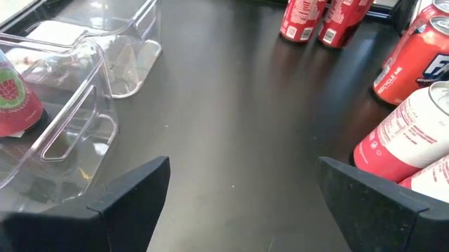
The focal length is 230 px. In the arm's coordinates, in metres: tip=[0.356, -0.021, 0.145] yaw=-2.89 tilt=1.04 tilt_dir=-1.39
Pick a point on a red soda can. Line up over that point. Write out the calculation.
Red soda can: pixel (304, 10)
Spot straight below the gripper: (220, 243)
Gap right in the picture ≈ 0.131 m
Gap up in the picture ≈ 0.349 m
Picture right, in the arm's axes = (cos(yaw), sin(yaw)) = (cos(-2.89), sin(-2.89)) = (-0.969, -0.249)
Picture up, in the arm's axes = (-sin(yaw), cos(yaw)) = (0.249, -0.969)
Move = gap right × picture right + gap up × picture up = 0.131 × (-0.969, -0.249) + 0.349 × (0.249, -0.969) = (-0.040, -0.371) m
Goal = tip + move = (0.356, -0.021) + (-0.040, -0.371) = (0.316, -0.392) m
Distance to move = √((-0.040)² + (-0.371)²) = 0.373 m
Lined up to begin with (within 0.02 m)? 0.373 ≥ 0.02, so no
